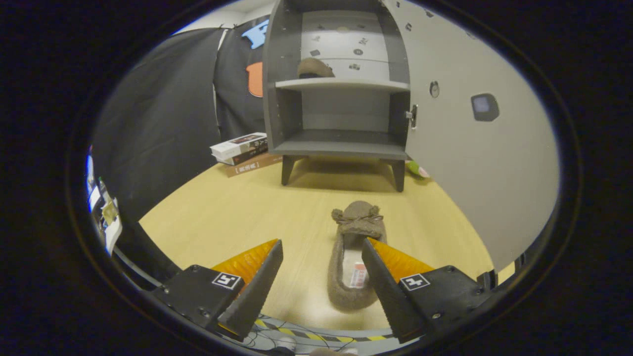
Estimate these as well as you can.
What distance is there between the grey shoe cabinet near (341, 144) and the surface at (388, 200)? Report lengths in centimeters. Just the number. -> 21.2
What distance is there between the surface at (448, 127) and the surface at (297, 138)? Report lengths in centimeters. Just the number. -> 42.3
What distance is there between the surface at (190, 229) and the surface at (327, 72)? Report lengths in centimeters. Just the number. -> 59.2
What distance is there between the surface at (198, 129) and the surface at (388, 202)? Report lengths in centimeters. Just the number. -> 107.7
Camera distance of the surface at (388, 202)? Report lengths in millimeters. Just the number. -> 386
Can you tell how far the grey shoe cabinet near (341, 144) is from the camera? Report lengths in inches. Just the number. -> 16.7
